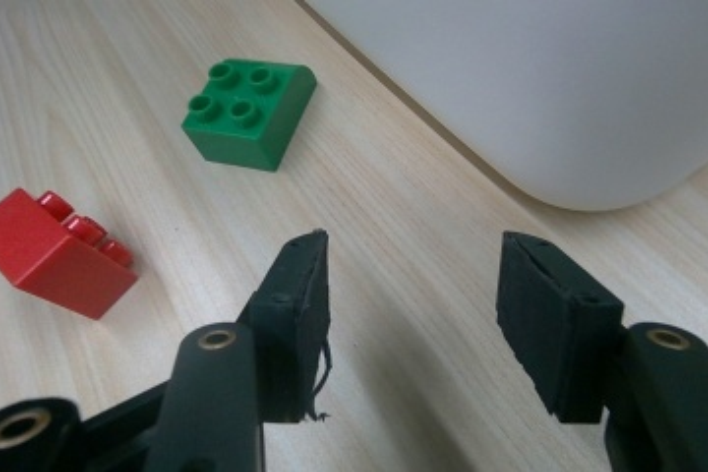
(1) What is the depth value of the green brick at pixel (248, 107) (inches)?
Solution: ~5.8 inches
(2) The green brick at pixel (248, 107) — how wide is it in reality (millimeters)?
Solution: ~36 millimeters
